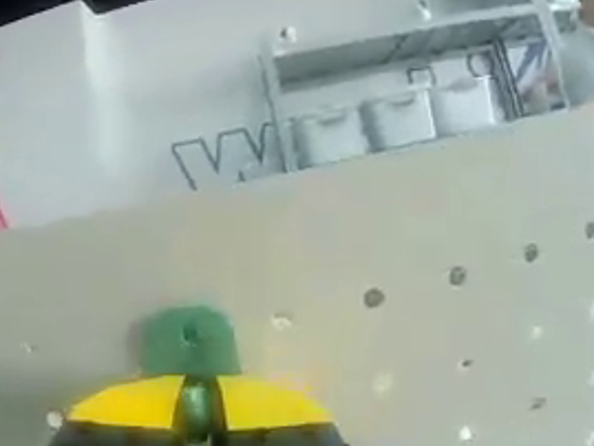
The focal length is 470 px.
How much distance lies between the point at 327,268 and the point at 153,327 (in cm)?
5.1

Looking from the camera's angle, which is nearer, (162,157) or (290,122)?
(290,122)

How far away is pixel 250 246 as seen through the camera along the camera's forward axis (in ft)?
0.413

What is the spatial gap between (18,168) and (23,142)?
15.8 cm

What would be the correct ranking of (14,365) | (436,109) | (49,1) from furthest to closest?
(49,1) → (436,109) → (14,365)

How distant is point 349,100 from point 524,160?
2516 millimetres

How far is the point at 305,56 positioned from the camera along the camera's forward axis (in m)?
2.070

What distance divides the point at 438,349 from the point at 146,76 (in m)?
2.727

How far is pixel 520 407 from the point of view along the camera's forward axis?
13.2cm

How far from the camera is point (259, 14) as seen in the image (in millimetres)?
2548

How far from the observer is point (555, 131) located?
13.1cm

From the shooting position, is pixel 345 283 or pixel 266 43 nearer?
pixel 345 283

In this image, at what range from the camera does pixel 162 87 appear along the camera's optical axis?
8.344 ft

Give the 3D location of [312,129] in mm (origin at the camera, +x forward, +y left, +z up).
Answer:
(1962, -71, 394)

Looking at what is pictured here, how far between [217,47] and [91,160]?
3.209ft

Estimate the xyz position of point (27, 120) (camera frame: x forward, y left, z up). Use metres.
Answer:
(2.302, 1.525, 0.566)

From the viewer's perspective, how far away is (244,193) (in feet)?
0.412

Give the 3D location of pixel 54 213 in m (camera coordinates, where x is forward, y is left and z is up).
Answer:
(2.308, 1.312, 0.029)

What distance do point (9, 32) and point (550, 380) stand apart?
3082 millimetres

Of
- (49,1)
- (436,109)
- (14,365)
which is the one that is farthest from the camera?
(49,1)

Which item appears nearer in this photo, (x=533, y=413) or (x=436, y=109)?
(x=533, y=413)

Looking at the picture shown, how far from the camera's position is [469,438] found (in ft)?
0.431

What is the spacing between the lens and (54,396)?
12.4 centimetres
